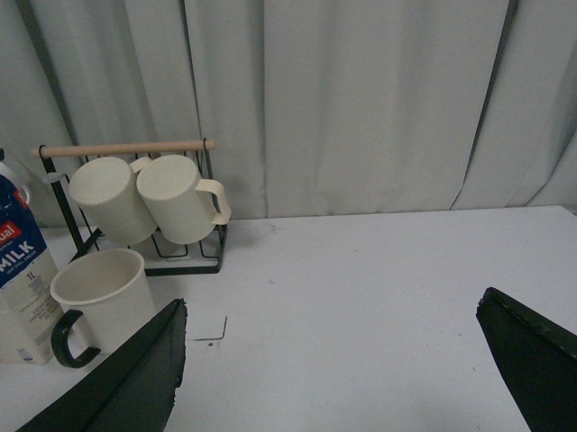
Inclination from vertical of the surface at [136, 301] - 3°
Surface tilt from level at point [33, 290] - 89°
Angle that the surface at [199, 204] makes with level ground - 80°
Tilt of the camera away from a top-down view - 60°
